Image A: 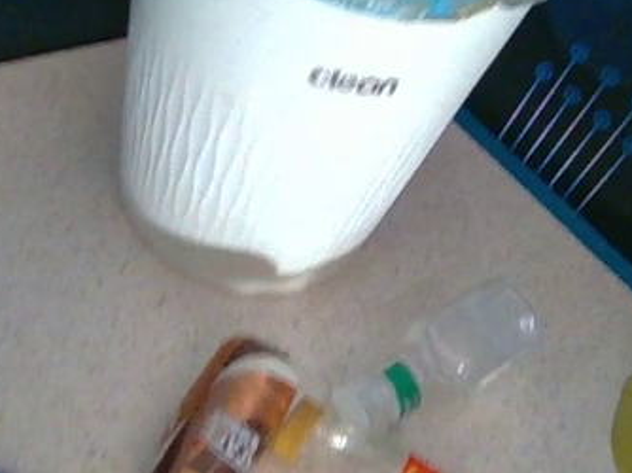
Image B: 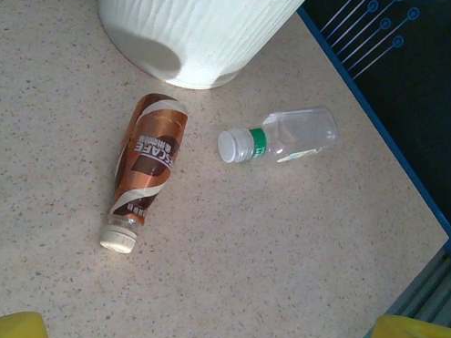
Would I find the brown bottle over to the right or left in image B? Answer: Left
